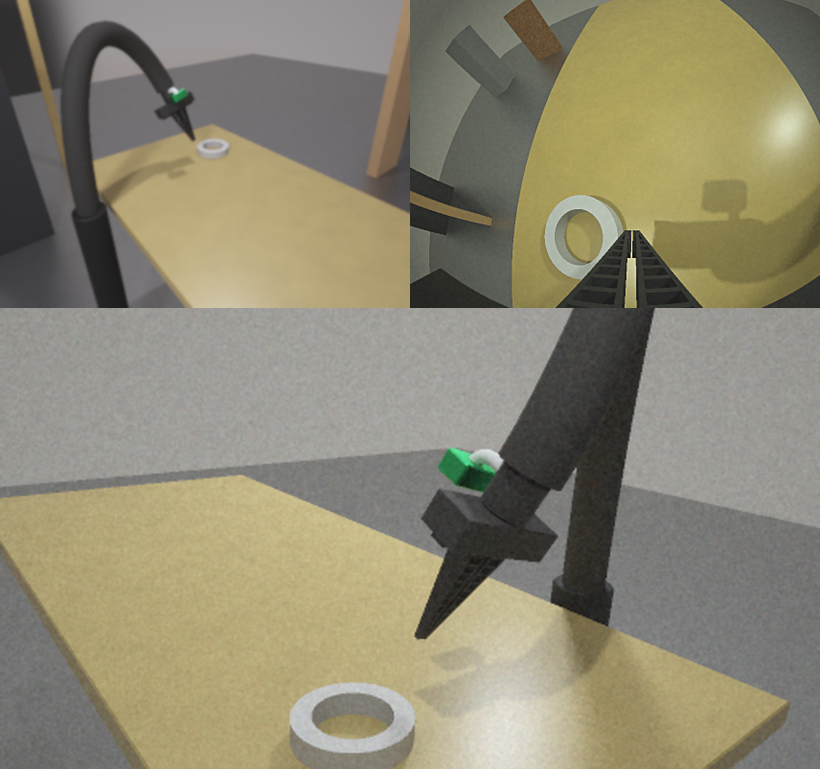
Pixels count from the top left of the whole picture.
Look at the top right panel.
[request] What's the depth of the point at (670, 17) in this frame (m)?
[reply] 0.431
[request] Looking at this photo, would you say the point at (491, 263) is nearer to the camera than the point at (737, 128)? Yes or no?
[reply] no
[request] Which is nearest the camera out of the point at (738, 255) and the point at (516, 187)?
[reply] point at (738, 255)
